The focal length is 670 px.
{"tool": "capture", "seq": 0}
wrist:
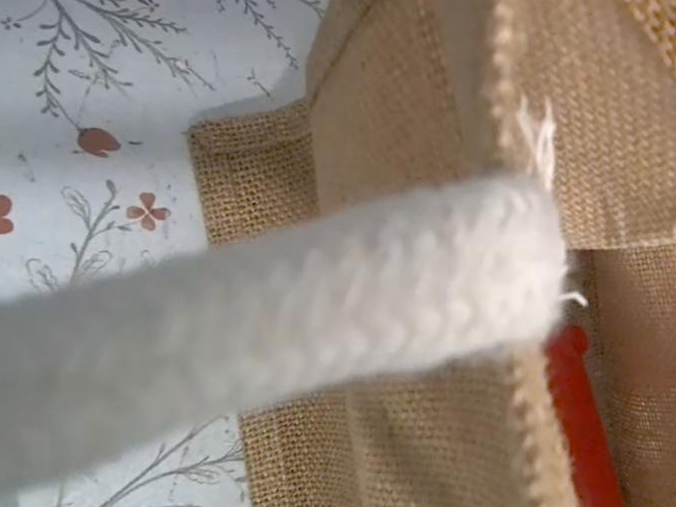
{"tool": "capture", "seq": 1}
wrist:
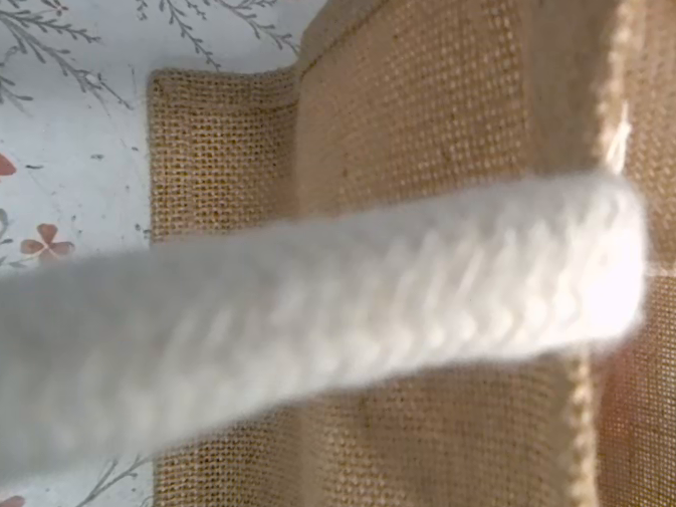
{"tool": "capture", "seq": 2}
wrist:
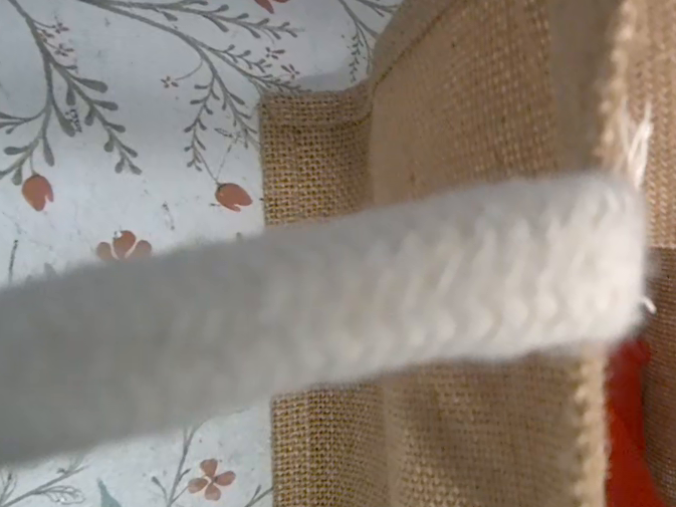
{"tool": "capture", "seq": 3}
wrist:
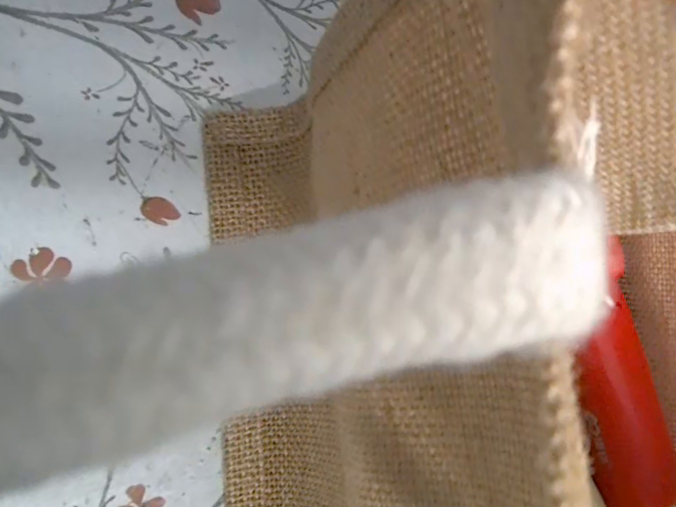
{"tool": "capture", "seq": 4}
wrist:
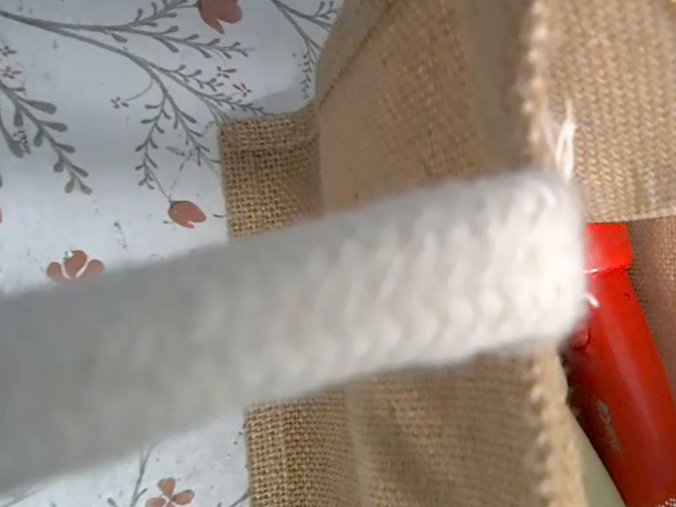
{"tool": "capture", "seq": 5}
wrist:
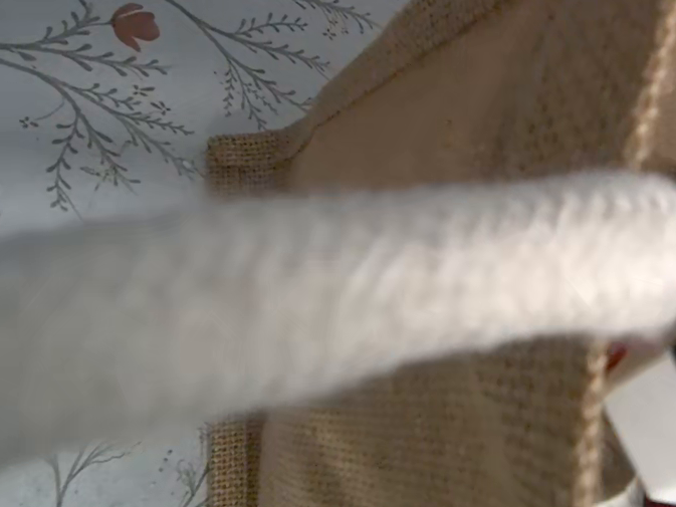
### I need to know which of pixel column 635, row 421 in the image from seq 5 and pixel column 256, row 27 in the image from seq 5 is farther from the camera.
Pixel column 256, row 27 in the image from seq 5.

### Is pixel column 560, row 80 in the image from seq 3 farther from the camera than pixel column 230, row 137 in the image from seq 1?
Nope.

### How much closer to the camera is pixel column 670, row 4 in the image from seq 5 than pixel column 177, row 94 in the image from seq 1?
19.2 cm.

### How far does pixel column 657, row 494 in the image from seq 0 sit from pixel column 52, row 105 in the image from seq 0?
25.2 cm.

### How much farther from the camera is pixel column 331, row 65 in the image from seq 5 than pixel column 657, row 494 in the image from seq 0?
8.2 cm.

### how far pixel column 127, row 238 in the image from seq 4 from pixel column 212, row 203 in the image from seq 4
3.0 cm.

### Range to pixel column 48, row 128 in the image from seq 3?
26.9 cm.

